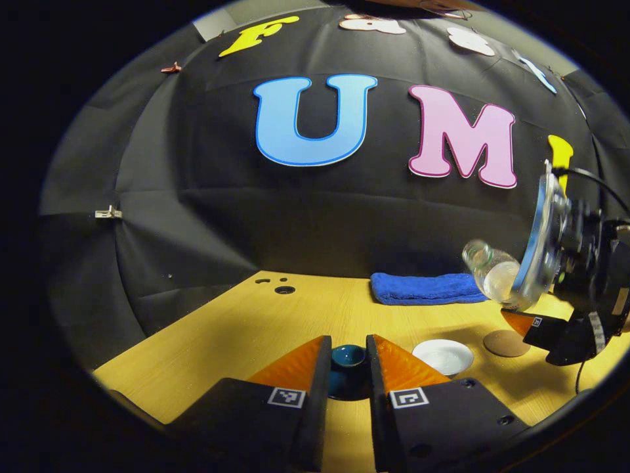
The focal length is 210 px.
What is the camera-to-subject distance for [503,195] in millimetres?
380

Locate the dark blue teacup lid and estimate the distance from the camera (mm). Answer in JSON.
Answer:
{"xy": [348, 358], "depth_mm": 113}

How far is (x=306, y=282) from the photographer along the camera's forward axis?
1.897ft

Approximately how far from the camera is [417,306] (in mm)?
398

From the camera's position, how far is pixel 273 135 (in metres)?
0.448

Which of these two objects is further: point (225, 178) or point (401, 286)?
point (225, 178)

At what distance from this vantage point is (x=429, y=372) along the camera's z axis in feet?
0.235

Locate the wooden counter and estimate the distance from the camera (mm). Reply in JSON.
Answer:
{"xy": [239, 328], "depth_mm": 316}

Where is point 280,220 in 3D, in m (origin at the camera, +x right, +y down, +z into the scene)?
(-0.094, -0.049, 0.559)

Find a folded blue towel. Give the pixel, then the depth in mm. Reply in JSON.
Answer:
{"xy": [426, 288], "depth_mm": 444}

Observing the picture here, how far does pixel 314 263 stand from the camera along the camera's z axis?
0.611 metres

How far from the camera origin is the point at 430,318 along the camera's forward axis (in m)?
0.338

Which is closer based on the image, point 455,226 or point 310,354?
point 310,354

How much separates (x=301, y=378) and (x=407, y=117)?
1.862ft

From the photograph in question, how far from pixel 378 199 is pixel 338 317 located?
1.057 ft

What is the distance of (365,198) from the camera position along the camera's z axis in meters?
0.487

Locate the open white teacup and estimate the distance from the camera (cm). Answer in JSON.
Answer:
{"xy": [443, 356], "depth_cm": 17.0}

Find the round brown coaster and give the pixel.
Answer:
(506, 343)

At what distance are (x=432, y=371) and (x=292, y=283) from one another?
20.56 inches

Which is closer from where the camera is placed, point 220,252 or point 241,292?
point 241,292

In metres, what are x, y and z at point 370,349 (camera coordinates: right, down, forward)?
(0.032, 0.081, 0.110)

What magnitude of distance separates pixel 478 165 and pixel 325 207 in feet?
1.406
